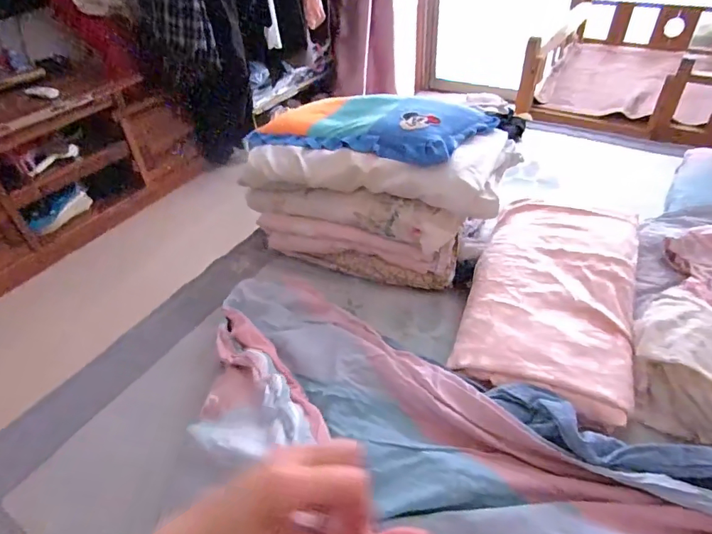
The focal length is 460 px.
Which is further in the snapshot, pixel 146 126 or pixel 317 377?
pixel 146 126

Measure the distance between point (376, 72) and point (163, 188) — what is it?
1438mm

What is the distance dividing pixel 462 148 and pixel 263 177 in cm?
44.5

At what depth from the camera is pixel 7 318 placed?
179.4 cm

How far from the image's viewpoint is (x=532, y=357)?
73.5 centimetres

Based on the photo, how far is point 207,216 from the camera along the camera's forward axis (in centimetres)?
232.3

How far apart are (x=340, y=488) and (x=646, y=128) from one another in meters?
1.82

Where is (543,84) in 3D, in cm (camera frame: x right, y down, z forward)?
(77.1, -75.0, 187.4)

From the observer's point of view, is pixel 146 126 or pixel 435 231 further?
pixel 146 126

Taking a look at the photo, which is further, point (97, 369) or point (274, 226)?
point (274, 226)

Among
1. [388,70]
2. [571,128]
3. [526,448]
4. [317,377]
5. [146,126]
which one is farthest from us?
[388,70]

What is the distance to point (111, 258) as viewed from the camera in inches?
81.16

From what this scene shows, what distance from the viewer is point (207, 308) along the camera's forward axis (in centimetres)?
100.1

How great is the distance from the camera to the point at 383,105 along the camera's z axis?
106.1 centimetres

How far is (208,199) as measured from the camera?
2.29 meters

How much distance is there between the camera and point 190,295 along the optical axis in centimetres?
100.2

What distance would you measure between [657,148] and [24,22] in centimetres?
243.9

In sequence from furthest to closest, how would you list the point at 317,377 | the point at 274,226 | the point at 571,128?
the point at 571,128, the point at 274,226, the point at 317,377

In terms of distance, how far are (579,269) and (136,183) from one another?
1856 millimetres

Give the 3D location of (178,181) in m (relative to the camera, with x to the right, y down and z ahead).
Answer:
(-0.837, -0.403, 2.141)

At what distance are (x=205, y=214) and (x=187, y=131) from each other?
0.43 m

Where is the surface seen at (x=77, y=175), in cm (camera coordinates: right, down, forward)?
(-111.4, -36.6, 182.3)

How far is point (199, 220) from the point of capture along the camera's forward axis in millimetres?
2299
